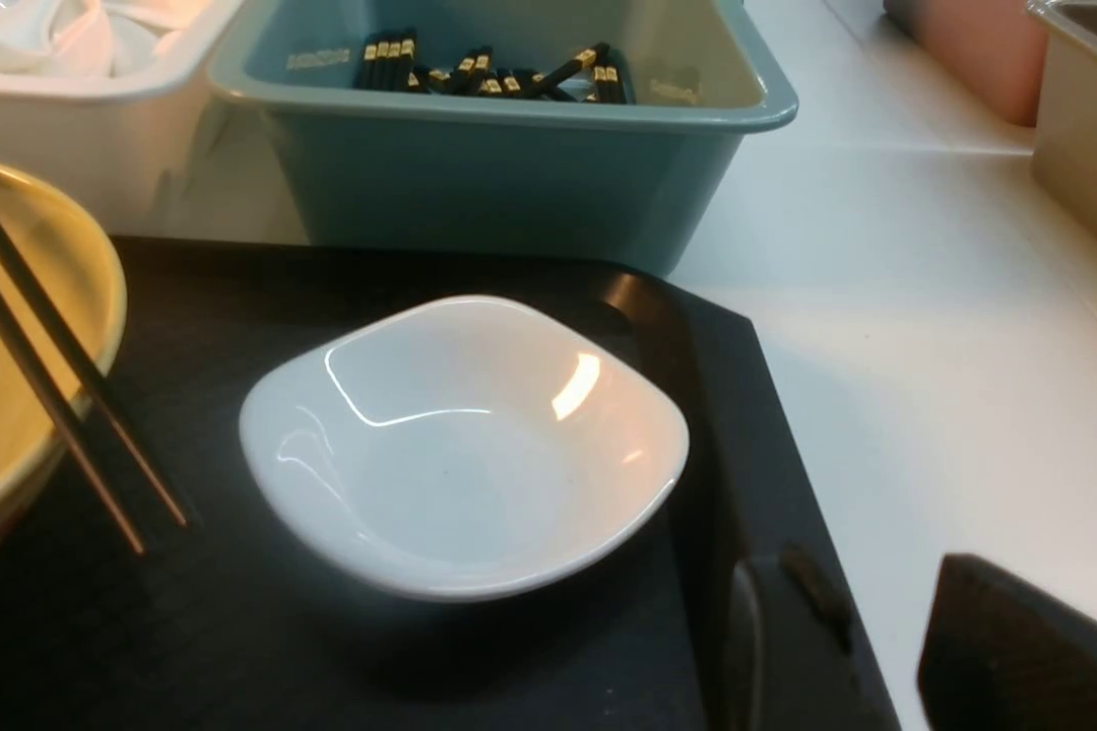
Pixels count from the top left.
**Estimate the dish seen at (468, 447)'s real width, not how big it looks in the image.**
12.4 centimetres

